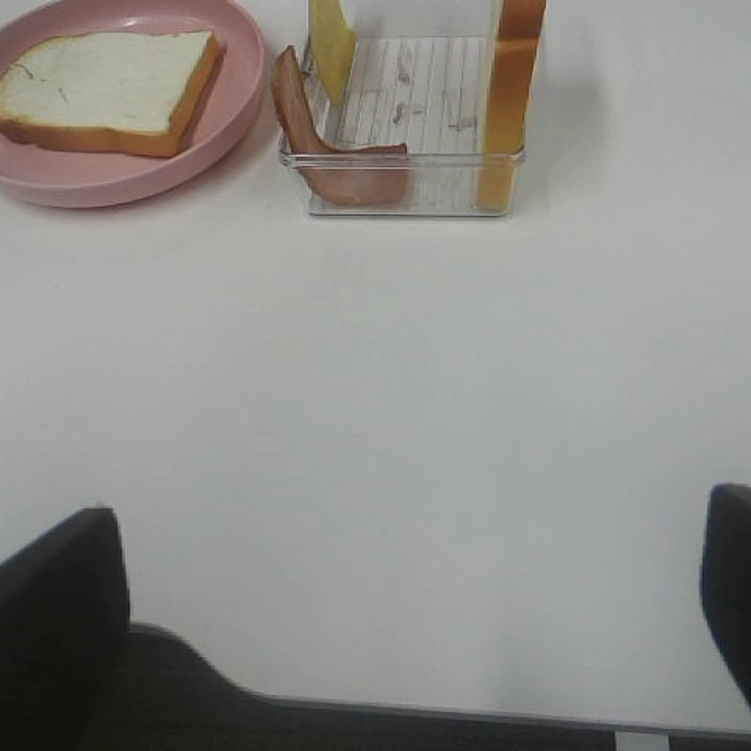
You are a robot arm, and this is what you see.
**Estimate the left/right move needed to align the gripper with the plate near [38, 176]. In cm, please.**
21.2 left

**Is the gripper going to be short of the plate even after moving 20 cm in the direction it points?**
Yes

